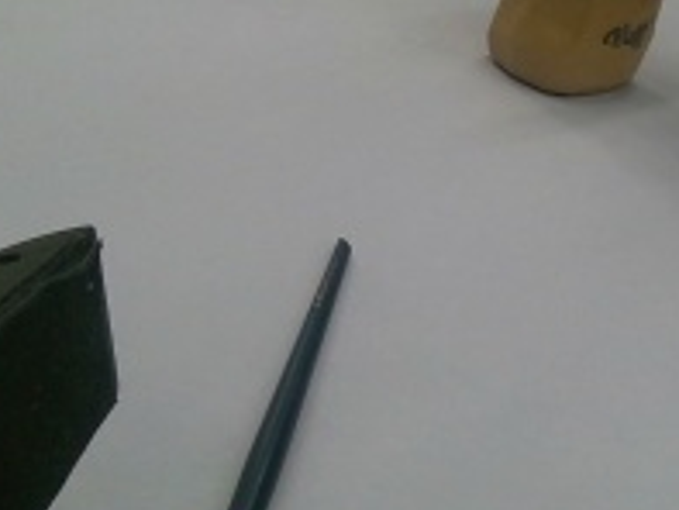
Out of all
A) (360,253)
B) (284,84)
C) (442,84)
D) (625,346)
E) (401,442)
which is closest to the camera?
(401,442)

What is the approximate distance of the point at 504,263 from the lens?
24.5cm

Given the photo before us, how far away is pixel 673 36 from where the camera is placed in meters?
0.464

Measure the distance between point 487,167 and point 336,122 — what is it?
65 mm

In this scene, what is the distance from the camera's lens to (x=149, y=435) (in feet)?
0.571

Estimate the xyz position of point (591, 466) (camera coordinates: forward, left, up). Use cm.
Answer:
(18.1, -6.2, -5.3)

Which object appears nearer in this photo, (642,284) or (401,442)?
(401,442)

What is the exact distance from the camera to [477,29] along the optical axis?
426mm

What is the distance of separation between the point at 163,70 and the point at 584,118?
19.3 cm

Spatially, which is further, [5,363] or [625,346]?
[625,346]

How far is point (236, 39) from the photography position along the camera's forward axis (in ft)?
1.204

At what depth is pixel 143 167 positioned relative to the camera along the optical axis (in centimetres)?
26.4

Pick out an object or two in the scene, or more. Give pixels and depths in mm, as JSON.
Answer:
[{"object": "cup", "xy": [577, 12], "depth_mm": 338}]

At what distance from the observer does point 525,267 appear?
0.245 m

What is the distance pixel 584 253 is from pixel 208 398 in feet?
0.463

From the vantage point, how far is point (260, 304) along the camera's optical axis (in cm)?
21.5

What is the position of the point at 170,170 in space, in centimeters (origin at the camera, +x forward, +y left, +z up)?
(26.5, 5.8, 2.9)

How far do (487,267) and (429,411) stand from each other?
0.069 m
